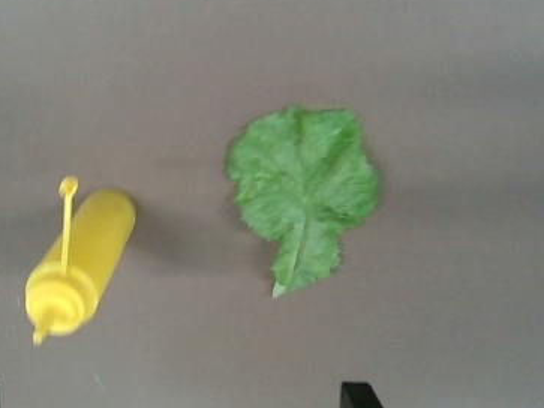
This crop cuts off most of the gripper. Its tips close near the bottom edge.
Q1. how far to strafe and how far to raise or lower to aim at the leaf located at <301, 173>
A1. About 8.5 centimeters to the right and 3.3 centimeters up.

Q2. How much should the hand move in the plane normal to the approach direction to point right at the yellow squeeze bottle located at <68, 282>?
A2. The alignment correction needed for the yellow squeeze bottle located at <68, 282> in the gripper's frame is 7.9 centimeters to the left and 2.6 centimeters down.

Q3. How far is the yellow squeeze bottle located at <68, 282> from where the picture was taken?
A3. Roughly 36.4 centimeters.

